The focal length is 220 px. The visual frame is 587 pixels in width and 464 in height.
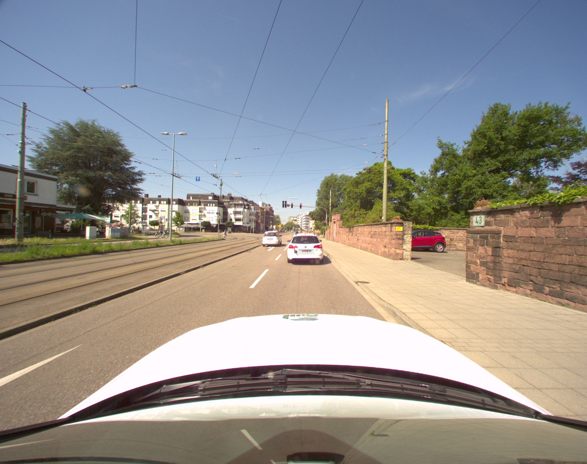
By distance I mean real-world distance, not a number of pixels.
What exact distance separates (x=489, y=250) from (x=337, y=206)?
44225 millimetres

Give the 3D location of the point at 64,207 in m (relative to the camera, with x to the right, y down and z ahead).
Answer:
(-30.02, -2.98, 28.33)

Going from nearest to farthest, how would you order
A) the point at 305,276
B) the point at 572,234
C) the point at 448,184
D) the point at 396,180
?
the point at 572,234 < the point at 305,276 < the point at 448,184 < the point at 396,180

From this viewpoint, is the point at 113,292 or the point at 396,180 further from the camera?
the point at 396,180

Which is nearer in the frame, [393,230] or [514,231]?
[514,231]

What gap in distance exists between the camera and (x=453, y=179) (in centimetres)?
2603

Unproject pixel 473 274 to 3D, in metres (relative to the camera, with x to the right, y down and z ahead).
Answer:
(5.01, 1.23, 6.24)

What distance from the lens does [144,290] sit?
19.3 feet

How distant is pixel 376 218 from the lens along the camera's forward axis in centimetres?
1809

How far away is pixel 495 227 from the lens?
5614 millimetres

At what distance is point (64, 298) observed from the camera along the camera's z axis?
15.9 feet

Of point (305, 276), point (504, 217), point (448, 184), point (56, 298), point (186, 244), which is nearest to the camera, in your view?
point (56, 298)

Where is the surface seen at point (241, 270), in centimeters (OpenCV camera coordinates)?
(-227, 159, 883)

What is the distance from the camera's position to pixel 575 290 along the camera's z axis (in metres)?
3.99

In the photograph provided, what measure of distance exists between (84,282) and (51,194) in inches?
1155

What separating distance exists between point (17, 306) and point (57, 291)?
1190 millimetres

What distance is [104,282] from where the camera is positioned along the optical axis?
633cm

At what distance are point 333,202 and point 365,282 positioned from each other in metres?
42.8

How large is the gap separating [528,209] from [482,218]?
1222mm

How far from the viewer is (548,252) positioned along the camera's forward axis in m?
4.45

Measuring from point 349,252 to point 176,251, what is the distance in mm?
12042

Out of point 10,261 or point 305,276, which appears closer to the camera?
point 305,276

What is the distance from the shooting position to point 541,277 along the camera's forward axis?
14.9 feet
